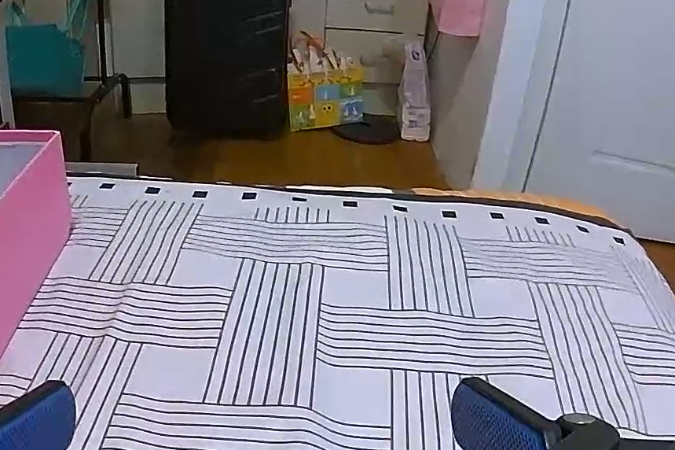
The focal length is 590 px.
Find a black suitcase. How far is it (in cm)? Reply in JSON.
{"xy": [224, 6], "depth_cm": 156.4}
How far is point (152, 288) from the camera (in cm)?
50.9
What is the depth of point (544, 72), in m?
1.257
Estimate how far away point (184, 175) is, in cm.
162.6
